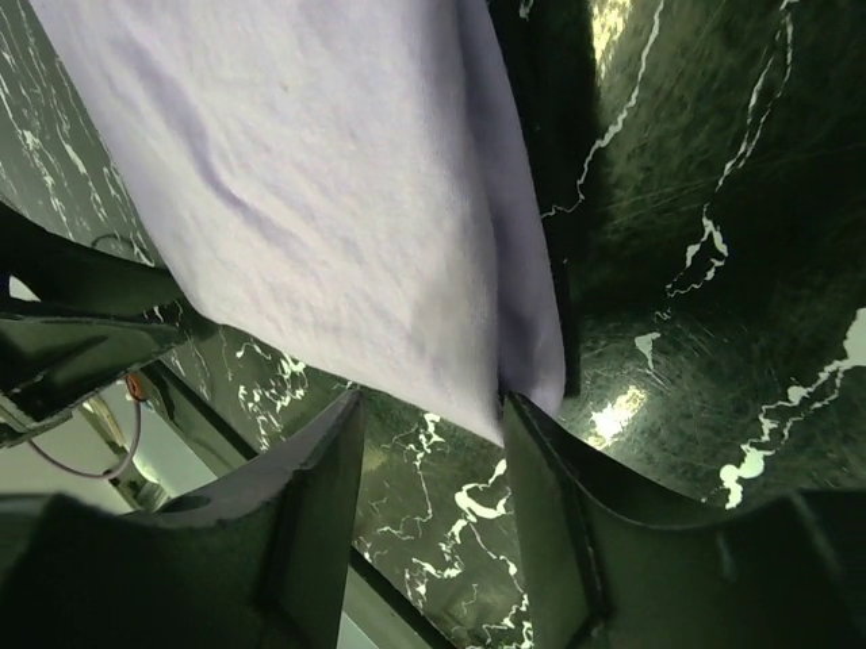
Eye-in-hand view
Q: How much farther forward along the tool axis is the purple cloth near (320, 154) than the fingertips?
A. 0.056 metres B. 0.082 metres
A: A
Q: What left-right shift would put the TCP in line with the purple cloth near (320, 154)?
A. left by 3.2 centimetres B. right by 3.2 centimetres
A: A
